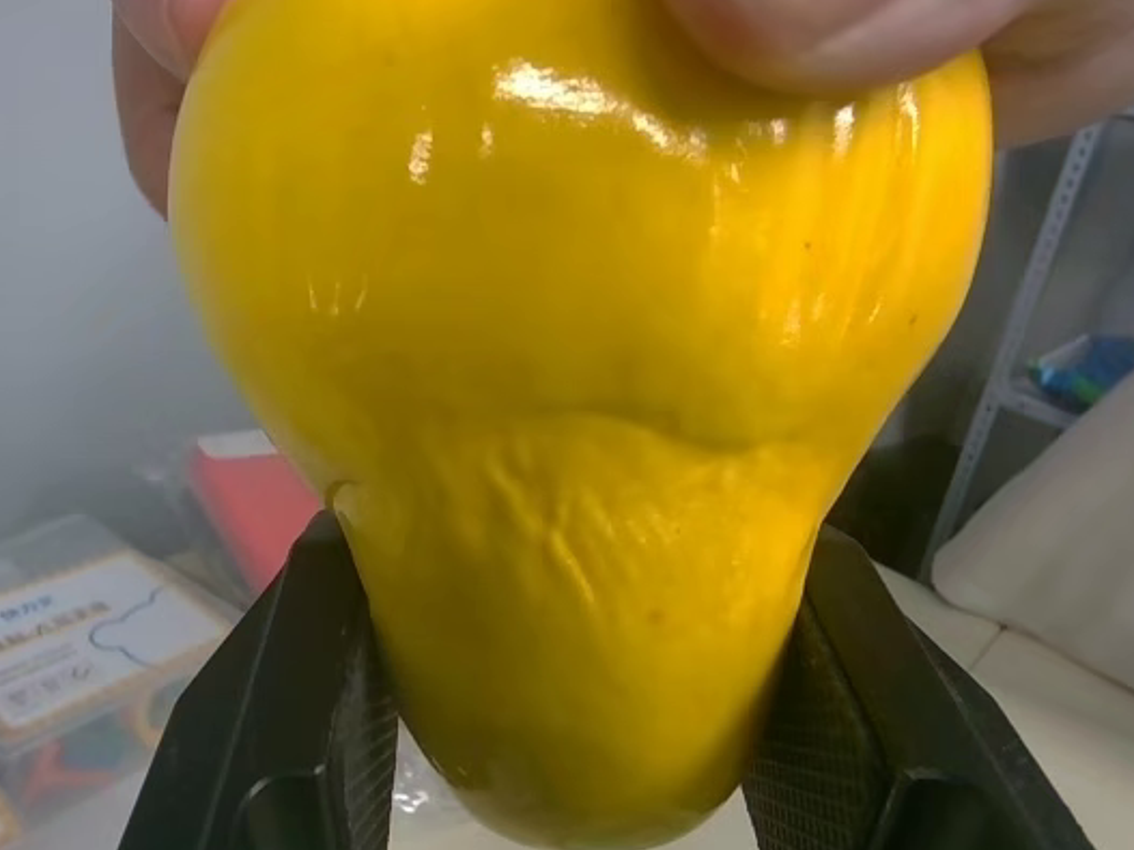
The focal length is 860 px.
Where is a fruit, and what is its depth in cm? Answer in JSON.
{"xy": [582, 358], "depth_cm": 5.5}
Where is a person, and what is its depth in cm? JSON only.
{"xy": [820, 16], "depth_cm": 5.1}
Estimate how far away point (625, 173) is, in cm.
5.3
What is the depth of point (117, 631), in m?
0.41
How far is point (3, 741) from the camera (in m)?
0.35
